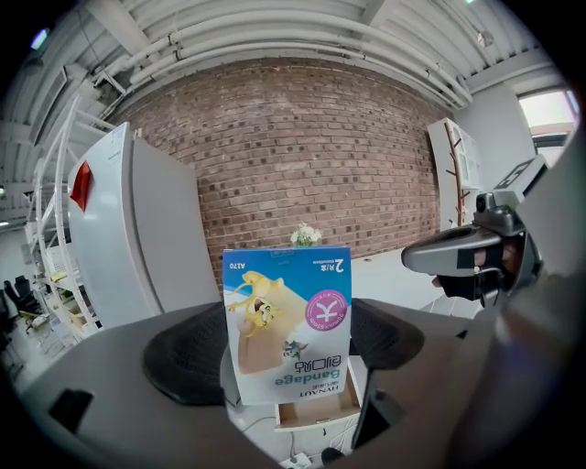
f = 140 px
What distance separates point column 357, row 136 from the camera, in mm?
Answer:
About 866 mm from the camera.
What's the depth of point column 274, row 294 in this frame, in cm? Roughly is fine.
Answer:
Looks like 7 cm.
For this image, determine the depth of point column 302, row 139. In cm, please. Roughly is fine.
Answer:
Somewhere near 83 cm.
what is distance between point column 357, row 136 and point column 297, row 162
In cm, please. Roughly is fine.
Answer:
approx 54 cm
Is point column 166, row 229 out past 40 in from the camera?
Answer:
no
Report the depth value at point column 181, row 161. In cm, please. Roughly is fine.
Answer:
75 cm from the camera.
